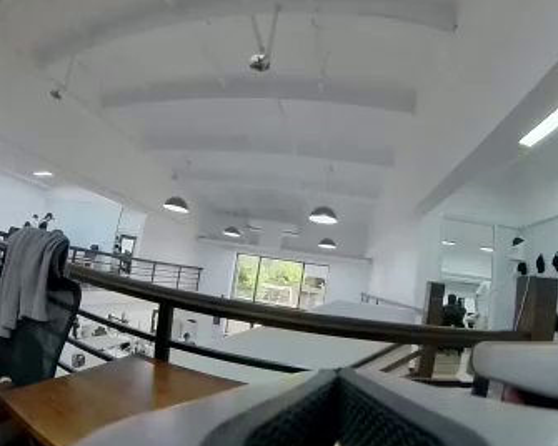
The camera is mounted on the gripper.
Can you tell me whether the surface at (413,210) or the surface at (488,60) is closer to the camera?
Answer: The surface at (488,60) is nearer the lens.
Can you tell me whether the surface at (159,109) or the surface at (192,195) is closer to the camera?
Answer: The surface at (159,109), I think.
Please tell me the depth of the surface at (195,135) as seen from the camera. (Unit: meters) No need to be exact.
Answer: It's 4.7 metres away.
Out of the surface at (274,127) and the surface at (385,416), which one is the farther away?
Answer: My answer is the surface at (274,127).
